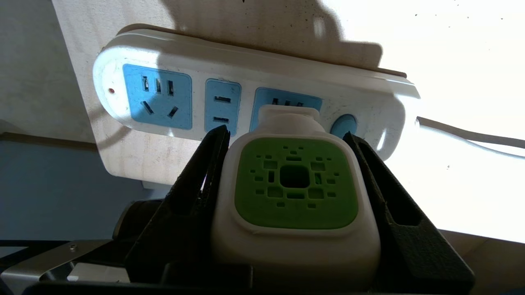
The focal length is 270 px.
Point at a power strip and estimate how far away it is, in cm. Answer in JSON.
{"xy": [181, 84], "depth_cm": 15.5}
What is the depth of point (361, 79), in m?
0.152
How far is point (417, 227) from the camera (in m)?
0.078
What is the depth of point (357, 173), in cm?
9.0
